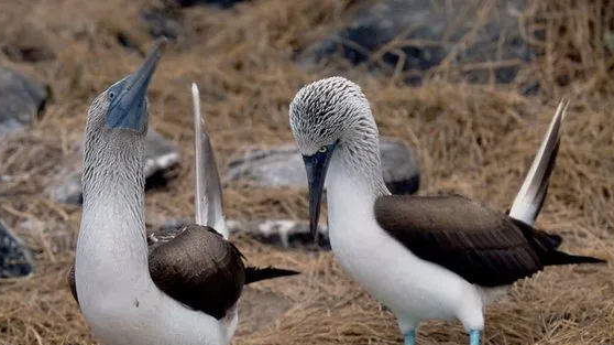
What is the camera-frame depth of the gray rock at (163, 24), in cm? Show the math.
Edges: (141, 14), (180, 32)
Actual span across the view ≈ 38.3 cm
Span in the image = sqrt((180 - 141)^2 + (32 - 14)^2) = 43 px
Focal length ≈ 1090 px
Distance = focal length * actual span / span in the image = 1090 * 38.3 / 43 = 970.9 cm
